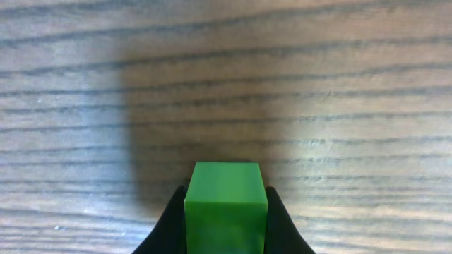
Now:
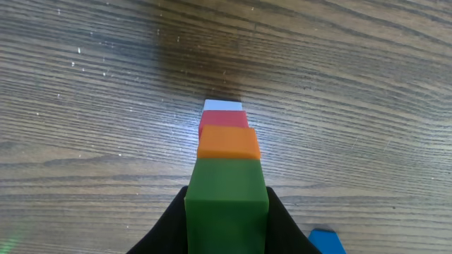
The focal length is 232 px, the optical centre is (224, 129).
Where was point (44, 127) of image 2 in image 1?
out of view
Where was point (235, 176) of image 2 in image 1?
moved
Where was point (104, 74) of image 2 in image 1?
out of view
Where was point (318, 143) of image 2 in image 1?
out of view
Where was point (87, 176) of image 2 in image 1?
out of view
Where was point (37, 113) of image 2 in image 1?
out of view
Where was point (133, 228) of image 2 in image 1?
out of view
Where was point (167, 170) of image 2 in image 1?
out of view
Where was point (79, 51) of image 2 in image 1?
out of view
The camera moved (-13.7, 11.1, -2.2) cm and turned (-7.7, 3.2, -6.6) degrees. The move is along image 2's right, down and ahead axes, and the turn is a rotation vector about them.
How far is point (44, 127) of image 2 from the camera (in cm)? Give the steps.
Match in image 1: out of view, so can't triangulate
Estimated depth ≈ 17.5 cm
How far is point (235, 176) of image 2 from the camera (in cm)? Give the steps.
Match in image 1: it moved, so can't triangulate
Estimated depth ≈ 8.9 cm
